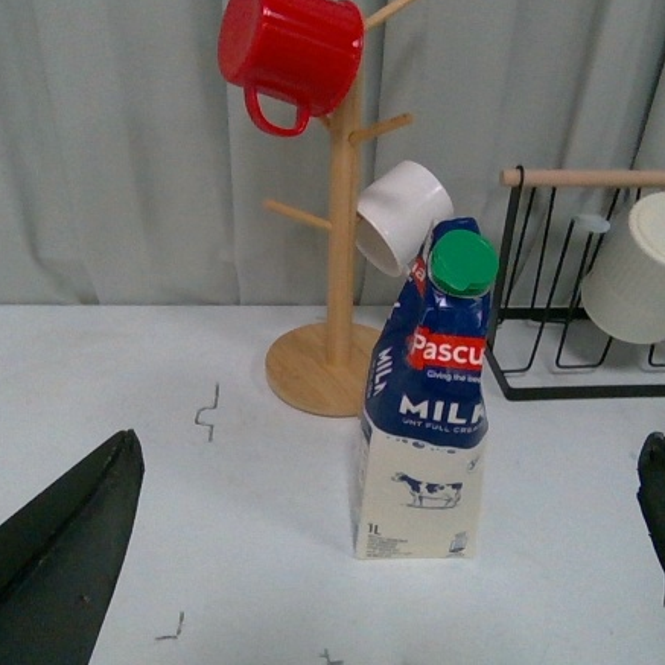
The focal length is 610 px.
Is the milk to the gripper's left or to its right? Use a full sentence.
Relative to the end effector, the milk falls on the right.

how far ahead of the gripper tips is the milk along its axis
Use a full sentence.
Projected onto the approach axis, the distance from the fingertips to the milk comes to 0.16m.

